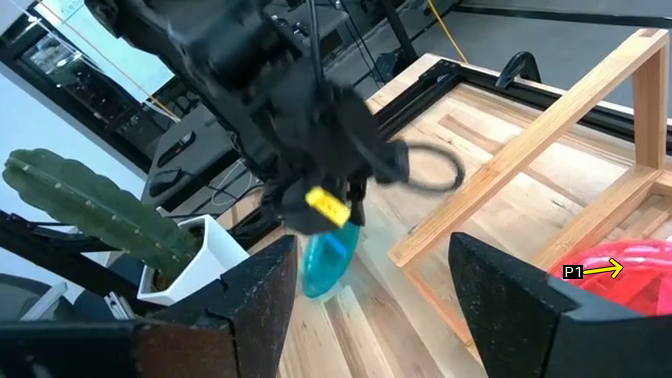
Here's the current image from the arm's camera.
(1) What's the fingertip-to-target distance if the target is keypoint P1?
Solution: roughly 30.7 centimetres
